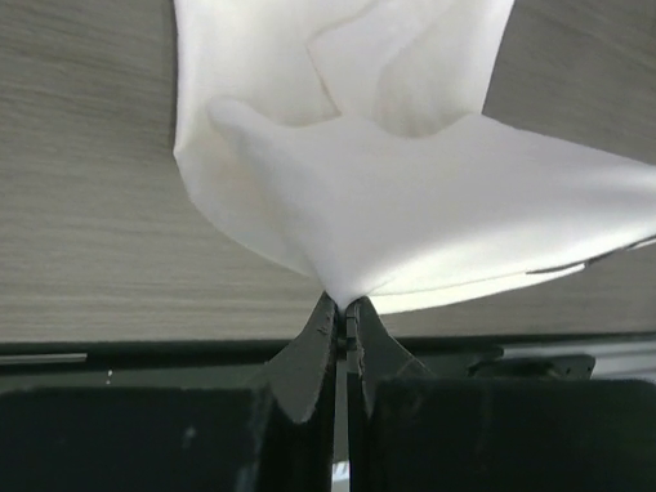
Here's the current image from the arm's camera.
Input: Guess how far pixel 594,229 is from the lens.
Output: Approximately 192 mm.
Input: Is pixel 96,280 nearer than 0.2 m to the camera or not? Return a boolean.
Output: False
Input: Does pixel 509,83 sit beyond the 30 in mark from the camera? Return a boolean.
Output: False
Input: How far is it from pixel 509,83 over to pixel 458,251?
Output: They're about 278 mm apart.
